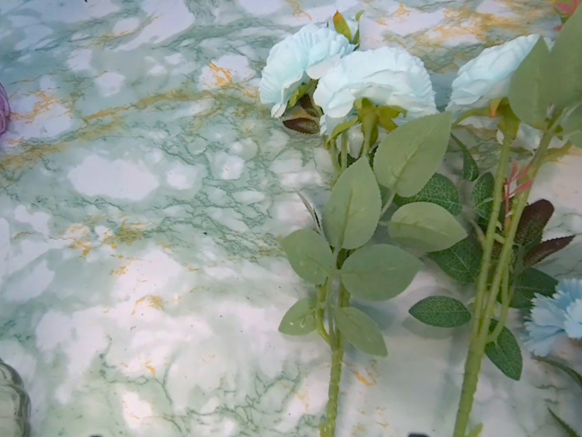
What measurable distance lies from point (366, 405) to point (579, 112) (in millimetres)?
194

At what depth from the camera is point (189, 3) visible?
1.346ft

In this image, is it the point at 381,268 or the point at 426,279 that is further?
the point at 426,279

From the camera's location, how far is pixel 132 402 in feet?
0.765

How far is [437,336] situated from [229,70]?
0.876 ft

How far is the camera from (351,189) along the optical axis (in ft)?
0.813

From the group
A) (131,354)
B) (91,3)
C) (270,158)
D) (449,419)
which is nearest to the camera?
(449,419)

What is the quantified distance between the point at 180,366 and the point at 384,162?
0.174 metres

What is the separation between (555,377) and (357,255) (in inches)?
4.82

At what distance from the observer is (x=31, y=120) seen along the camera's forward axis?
1.155 feet

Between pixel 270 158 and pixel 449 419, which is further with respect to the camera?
pixel 270 158

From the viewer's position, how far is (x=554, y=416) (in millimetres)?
221

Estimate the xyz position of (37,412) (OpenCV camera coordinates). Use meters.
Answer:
(-0.166, 0.118, 0.234)

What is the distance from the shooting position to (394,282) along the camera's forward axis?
22.4 cm

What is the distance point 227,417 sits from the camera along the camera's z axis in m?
0.228

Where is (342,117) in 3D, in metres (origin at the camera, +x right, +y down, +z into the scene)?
(0.033, -0.063, 0.274)

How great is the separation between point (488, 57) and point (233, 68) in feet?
0.667

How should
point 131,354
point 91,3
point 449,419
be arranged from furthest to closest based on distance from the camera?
point 91,3
point 131,354
point 449,419

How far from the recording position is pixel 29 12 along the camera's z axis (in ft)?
1.409

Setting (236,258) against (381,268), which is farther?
(236,258)

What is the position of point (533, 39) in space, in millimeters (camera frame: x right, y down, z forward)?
(142, -99, 256)

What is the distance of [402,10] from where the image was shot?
378 millimetres

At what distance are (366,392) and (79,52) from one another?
1.315 feet
